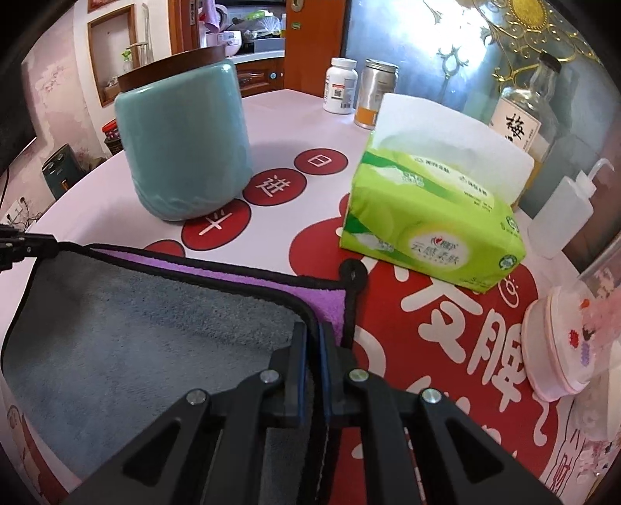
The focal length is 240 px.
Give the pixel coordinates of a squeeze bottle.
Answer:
[559, 217]

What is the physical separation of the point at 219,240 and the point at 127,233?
0.107 meters

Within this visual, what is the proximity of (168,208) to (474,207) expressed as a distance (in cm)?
22.7

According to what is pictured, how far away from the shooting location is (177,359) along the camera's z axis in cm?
10.6

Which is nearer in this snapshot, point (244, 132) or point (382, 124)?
point (382, 124)

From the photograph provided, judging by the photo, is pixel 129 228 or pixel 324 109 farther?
pixel 324 109

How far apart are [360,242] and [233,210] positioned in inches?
4.43

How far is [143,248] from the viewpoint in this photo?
0.555 ft

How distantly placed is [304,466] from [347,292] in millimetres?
103

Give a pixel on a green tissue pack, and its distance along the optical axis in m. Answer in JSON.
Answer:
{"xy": [434, 217], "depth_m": 0.126}

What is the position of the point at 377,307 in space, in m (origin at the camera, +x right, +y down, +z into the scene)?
(0.045, 0.027, 0.155)

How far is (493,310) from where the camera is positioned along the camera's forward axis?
0.514 ft

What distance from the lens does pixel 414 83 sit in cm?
28.6

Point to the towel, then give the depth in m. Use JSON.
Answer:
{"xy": [136, 330], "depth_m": 0.111}

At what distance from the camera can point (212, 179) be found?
163 mm

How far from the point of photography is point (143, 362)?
10.1 centimetres

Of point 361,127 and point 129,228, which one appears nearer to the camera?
point 129,228

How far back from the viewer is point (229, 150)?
0.520ft

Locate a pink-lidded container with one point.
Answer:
(559, 349)

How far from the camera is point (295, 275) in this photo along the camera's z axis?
15.2 cm

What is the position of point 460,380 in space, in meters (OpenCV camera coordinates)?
(0.103, 0.078, 0.127)
